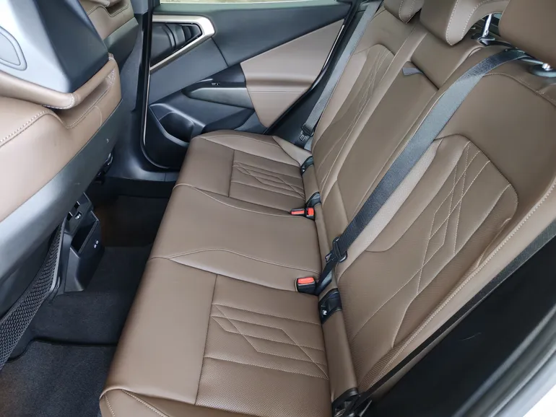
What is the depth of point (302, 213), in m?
1.44
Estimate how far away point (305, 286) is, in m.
1.15
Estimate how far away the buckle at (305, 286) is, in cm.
116.3
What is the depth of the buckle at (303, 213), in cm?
145.8
